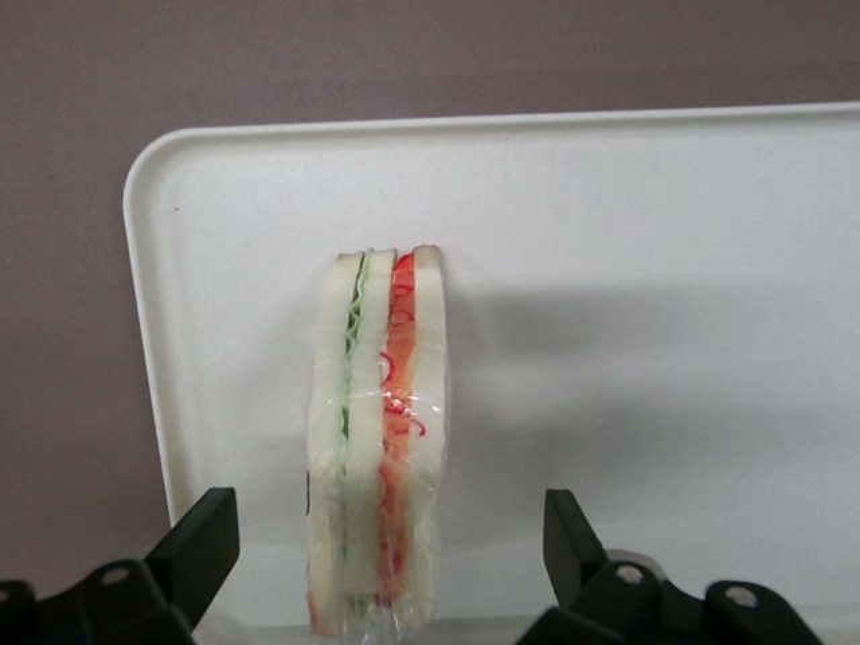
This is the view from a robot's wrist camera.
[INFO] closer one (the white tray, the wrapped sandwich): the wrapped sandwich
